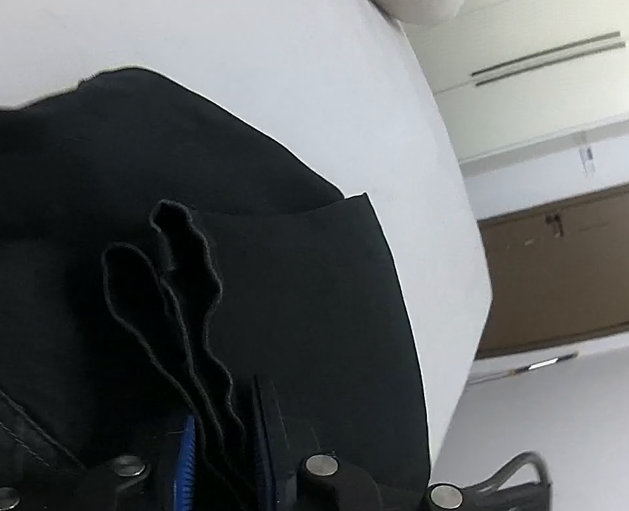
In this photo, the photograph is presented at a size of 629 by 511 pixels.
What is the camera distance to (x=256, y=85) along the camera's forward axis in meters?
0.250

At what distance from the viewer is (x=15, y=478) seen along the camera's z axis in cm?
6.9

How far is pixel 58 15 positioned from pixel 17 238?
0.105m

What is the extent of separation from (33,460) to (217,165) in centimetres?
13.0

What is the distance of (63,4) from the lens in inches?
5.01

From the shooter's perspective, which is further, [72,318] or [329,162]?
[329,162]

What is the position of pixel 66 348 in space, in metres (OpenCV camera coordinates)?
(-0.064, 0.024, 0.091)

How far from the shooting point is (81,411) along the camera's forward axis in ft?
0.291

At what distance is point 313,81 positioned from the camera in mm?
342

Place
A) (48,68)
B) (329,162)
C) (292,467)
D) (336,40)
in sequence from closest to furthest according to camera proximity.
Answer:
(292,467)
(48,68)
(329,162)
(336,40)

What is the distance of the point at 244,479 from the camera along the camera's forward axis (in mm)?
104

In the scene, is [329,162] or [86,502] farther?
[329,162]

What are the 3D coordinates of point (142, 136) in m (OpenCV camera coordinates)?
(-0.061, -0.044, 0.136)

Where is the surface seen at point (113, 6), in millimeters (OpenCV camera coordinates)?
(-88, -123, 153)

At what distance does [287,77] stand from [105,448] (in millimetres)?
282

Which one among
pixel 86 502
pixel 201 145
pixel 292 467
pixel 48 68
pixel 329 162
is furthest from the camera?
pixel 329 162

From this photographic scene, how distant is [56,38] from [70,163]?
0.221ft

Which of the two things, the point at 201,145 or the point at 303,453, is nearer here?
the point at 303,453

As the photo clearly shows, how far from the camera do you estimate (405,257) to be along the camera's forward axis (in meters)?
0.439

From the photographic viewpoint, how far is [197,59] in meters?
0.201

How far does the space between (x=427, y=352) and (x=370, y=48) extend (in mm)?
477

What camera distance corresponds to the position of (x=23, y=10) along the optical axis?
10.9 cm

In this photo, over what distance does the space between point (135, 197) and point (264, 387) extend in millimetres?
74
